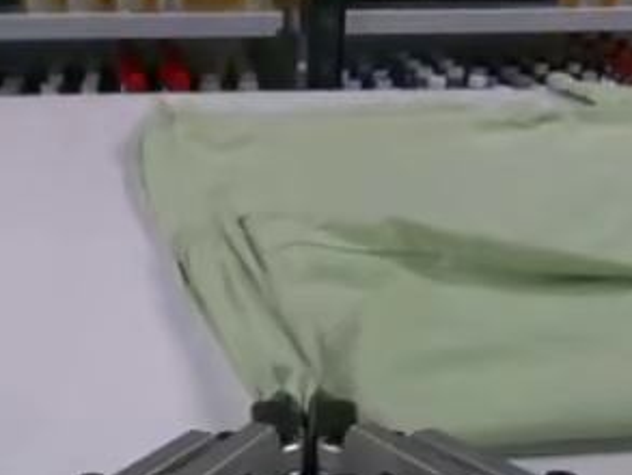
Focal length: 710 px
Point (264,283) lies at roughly 310 millimetres from the camera.
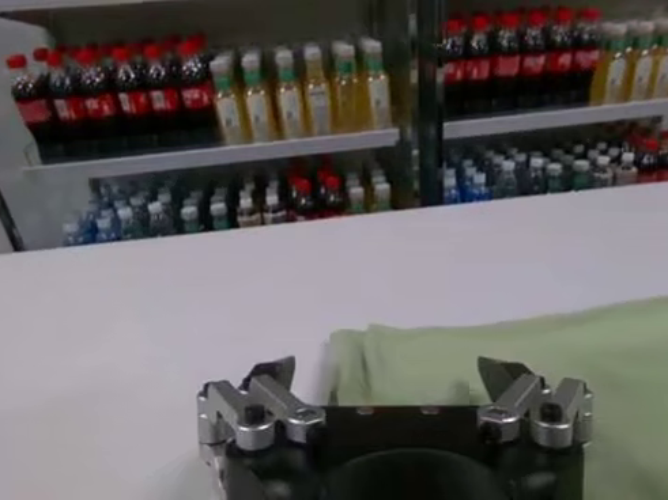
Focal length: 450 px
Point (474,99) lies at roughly 1116 millimetres from the camera.
